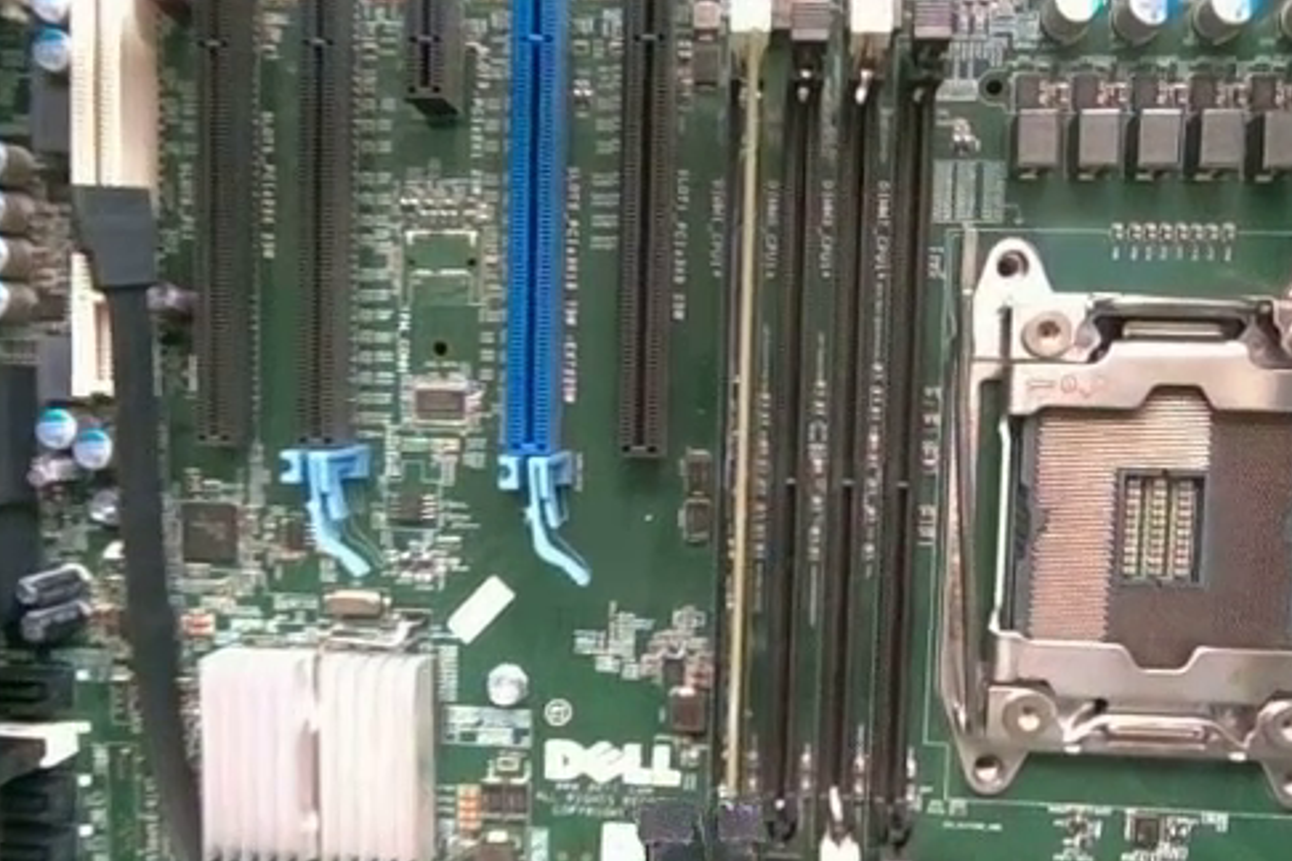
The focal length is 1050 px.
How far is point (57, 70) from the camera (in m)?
0.198
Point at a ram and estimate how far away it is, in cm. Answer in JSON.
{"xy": [740, 407], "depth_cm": 19.5}
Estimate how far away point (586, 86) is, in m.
0.197
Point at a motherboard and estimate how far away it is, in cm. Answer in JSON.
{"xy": [474, 221], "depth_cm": 20.1}
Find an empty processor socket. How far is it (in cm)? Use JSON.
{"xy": [1168, 516], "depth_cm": 19.1}
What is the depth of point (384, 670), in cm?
20.0
